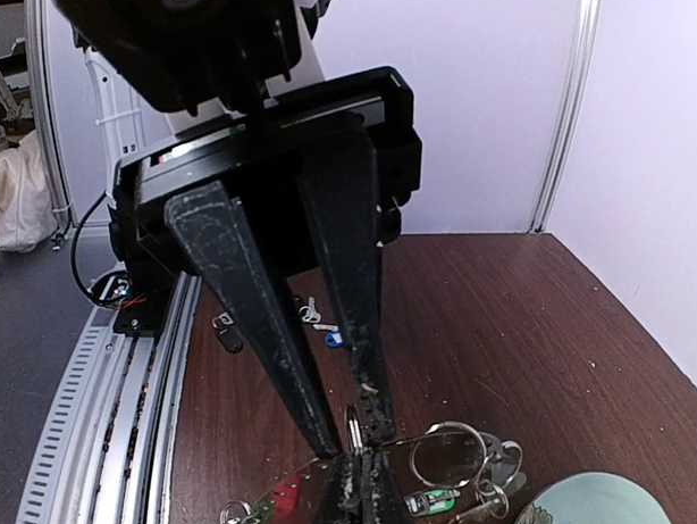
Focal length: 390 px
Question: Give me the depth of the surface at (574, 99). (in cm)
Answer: Looks like 65.0 centimetres.

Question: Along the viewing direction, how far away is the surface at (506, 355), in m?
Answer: I'd estimate 0.459 metres.

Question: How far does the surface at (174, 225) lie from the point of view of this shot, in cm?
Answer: Depth: 9.4 centimetres.

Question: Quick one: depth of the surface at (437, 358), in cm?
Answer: About 45.3 centimetres from the camera.

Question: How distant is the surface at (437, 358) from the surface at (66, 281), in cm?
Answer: The distance is about 56.6 centimetres.

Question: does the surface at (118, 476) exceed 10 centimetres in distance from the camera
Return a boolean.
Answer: True

